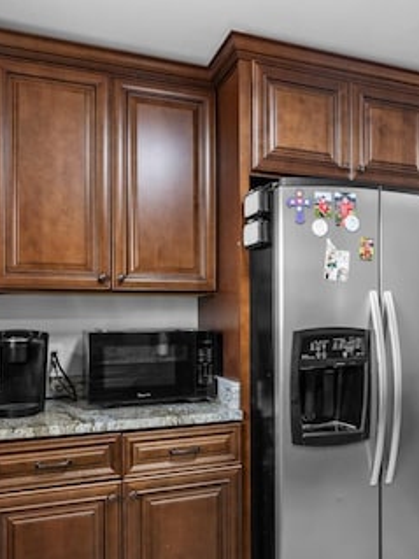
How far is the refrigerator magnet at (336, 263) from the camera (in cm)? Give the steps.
Opposite edges: (330, 239), (328, 280)
True size ≈ 15.4 cm
Apparent size = √((330 − 328)² + (280 − 239)²) = 41 px
Focal length ≈ 570 px
Distance from the camera = focal length × true size ÷ apparent size = 570 × 15.4 ÷ 41 = 214.1 cm
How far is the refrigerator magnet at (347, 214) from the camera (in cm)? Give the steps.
Opposite edges: (348, 192), (348, 231)
True size ≈ 14.7 cm
Apparent size = 231 − 192 = 39 px
Distance from the camera = focal length × true size ÷ apparent size = 570 × 14.7 ÷ 39 = 214.8 cm
